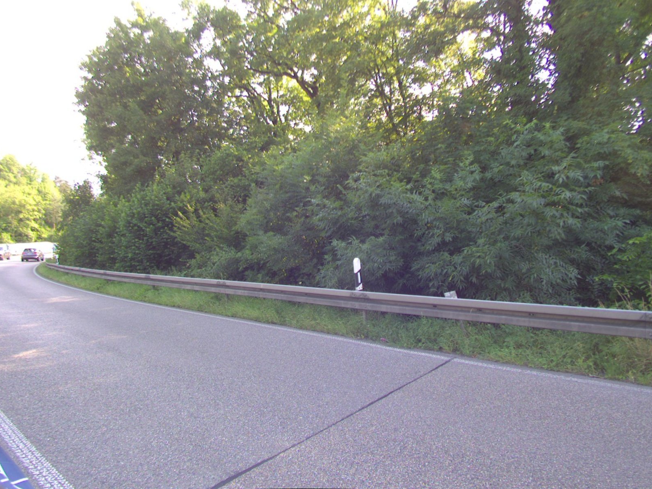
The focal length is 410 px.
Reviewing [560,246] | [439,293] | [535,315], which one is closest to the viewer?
[535,315]

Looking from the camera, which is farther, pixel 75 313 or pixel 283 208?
pixel 283 208

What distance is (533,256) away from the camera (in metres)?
6.76

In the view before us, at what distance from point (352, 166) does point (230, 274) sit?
536 cm

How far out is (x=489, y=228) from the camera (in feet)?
22.9

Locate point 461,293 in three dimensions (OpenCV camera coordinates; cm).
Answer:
(239, 84, 732)

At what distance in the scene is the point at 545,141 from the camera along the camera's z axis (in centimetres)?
952

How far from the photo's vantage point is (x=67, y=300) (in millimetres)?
12145

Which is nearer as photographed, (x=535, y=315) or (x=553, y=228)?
(x=535, y=315)

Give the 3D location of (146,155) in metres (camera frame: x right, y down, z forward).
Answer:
(-11.93, -5.76, 26.53)

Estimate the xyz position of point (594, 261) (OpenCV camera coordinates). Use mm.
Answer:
(5084, 301, 7952)

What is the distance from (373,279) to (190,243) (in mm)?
10674

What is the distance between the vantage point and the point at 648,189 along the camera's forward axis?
10517 mm

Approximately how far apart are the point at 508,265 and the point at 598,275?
2425 millimetres

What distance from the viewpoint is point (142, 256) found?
16707 mm

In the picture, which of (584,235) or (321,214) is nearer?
(584,235)

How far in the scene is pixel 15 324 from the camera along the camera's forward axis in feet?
25.8

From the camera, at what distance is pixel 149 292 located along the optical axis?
12158mm

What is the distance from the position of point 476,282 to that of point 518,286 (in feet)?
2.06

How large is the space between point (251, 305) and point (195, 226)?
785 centimetres

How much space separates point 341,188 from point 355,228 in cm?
214

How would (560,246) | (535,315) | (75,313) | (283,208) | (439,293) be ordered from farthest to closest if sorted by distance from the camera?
(283,208) → (75,313) → (560,246) → (439,293) → (535,315)

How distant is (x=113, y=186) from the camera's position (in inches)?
1161
